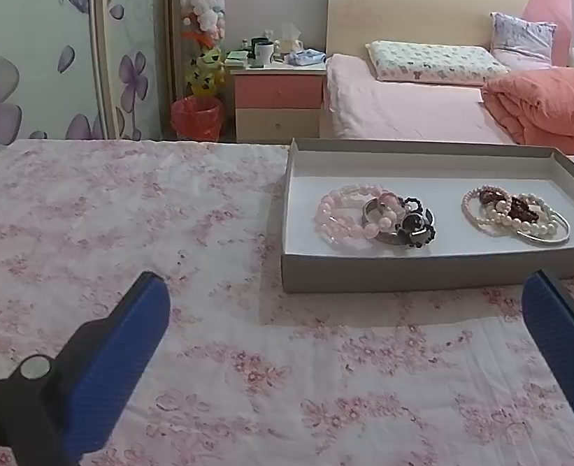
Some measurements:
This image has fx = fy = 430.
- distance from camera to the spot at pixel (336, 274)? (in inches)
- I'd say 12.0 inches.
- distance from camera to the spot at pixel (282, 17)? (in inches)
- I'd say 84.6 inches.
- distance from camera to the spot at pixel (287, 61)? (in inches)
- I'd say 81.1 inches.
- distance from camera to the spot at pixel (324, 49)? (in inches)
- I'd say 87.8 inches.
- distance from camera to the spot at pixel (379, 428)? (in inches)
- I'd say 8.7 inches.
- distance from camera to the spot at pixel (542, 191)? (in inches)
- I'd say 17.0 inches.
